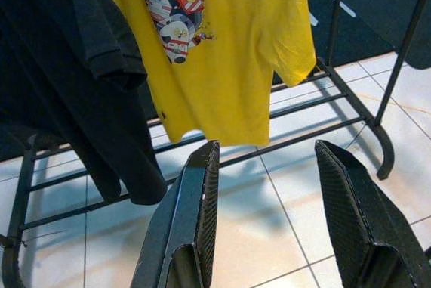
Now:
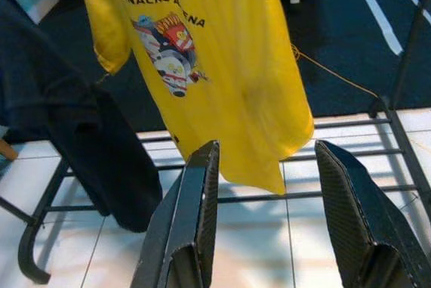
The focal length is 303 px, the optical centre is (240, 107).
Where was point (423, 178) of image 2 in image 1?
[366, 110]
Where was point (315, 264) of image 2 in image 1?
[301, 202]
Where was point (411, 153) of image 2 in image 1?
[353, 95]
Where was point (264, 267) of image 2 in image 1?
[260, 217]
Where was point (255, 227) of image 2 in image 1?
[241, 188]
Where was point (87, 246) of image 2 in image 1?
[76, 256]
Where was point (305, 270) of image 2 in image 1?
[294, 208]
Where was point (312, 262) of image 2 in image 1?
[297, 201]
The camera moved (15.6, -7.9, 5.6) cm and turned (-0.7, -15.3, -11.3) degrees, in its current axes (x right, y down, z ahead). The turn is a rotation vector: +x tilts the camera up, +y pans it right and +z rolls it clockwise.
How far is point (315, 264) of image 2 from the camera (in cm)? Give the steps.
Match in image 1: (301, 202)
Lens distortion: small
With the camera's turn undone = (301, 202) rotated by (0.7, 15.3, 11.3) degrees = (369, 225)
Parallax in x = 369 − 315 = 54 px
Pixels from centre = 369 − 240 = 129 px
Depth = (focal length × move right − pixels from centre × move ahead) ÷ parallax = (303 × 15.6 − 129 × 5.6) ÷ 54 = (4726.8 − 722.4) ÷ 54 = 4004.4 ÷ 54 = 74.2 cm
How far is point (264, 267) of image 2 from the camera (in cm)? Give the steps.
Match in image 1: (260, 217)
Lens distortion: small
With the camera's turn undone = (260, 217) rotated by (0.7, 15.3, 11.3) degrees = (321, 228)
Parallax in x = 321 − 264 = 57 px
Pixels from centre = 321 − 240 = 81 px
Depth = (focal length × move right − pixels from centre × move ahead) ÷ parallax = (303 × 15.6 − 81 × 5.6) ÷ 57 = (4726.8 − 453.6) ÷ 57 = 4273.2 ÷ 57 = 75.0 cm
